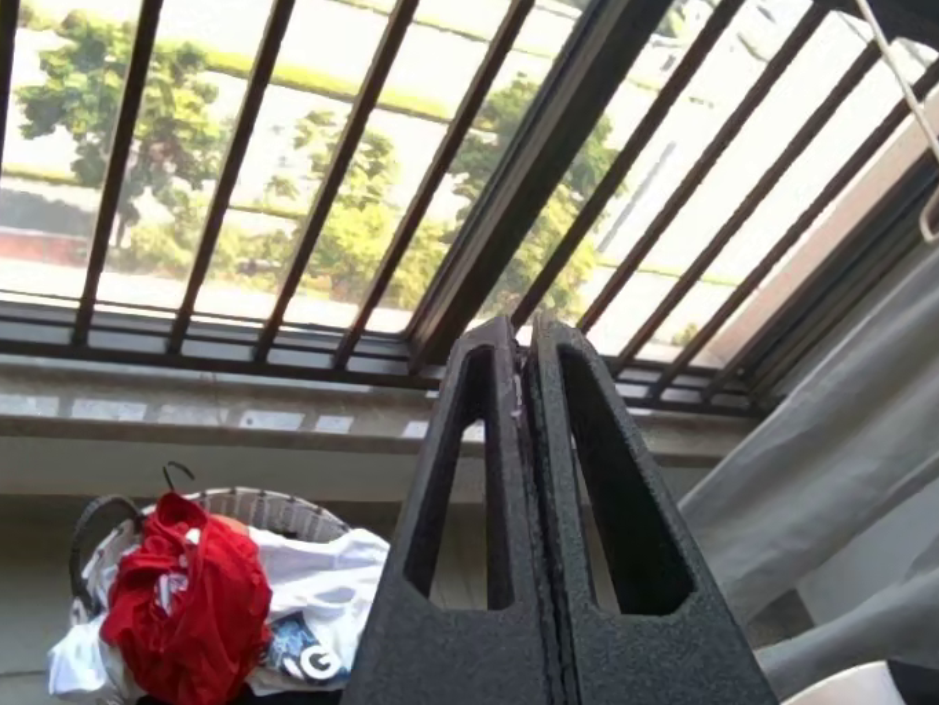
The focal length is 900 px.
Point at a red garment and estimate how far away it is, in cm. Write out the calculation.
Position in the image: (192, 649)
Edges: (143, 688), (237, 530)
Span in the image = √((237 - 143)² + (688 - 530)²) = 184 px
Actual span ≈ 20.0 cm
Distance from the camera = focal length × actual span / span in the image = 900 × 20.0 / 184 = 97.8 cm
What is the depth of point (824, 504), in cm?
115.1
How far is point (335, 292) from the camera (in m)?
1.531
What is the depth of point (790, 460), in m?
1.195
